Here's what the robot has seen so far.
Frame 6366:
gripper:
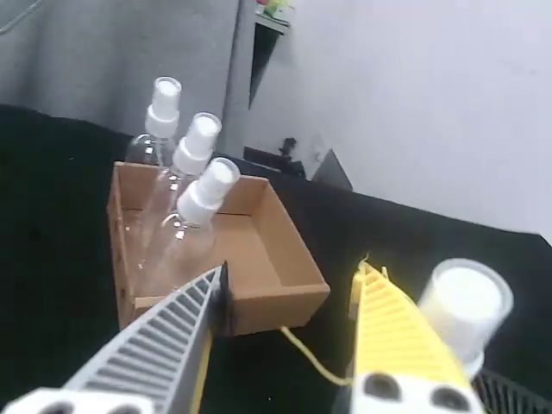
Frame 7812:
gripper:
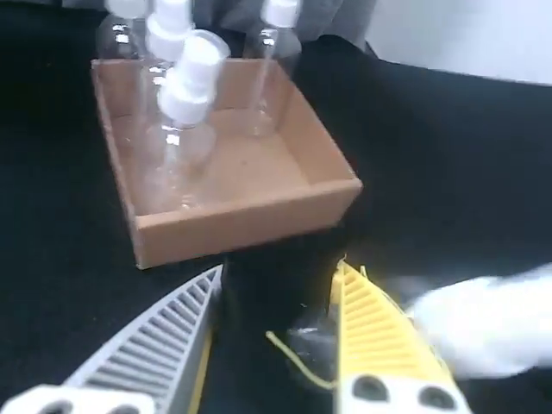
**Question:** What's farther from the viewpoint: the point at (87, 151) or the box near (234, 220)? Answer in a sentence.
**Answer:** It's the point at (87, 151).

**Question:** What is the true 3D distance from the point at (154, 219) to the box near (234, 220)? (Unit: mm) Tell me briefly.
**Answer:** Roughly 52 mm in a straight line.

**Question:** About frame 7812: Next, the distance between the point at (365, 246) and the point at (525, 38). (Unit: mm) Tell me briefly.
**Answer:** About 701 mm.

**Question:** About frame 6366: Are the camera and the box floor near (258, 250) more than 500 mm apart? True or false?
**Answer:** False

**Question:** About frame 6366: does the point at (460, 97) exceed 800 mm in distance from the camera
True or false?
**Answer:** True

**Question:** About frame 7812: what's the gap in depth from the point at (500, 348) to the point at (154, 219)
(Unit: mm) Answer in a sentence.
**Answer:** It's 48 mm farther away.

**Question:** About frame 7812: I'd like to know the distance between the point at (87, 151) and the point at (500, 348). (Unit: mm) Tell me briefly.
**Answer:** Straight line: 294 mm.

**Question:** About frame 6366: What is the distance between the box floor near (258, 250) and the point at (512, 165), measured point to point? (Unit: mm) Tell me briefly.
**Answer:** Straight line: 756 mm.

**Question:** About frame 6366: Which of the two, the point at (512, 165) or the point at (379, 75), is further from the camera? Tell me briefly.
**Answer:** Looks like the point at (379, 75).

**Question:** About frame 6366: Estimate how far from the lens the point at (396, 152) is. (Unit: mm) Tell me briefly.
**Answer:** Around 1203 mm.

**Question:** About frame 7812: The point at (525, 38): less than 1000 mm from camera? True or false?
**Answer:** True

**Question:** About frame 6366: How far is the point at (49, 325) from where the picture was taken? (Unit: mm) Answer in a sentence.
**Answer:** I'd say 265 mm.

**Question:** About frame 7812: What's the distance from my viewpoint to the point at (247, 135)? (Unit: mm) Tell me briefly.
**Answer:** About 356 mm from the camera.

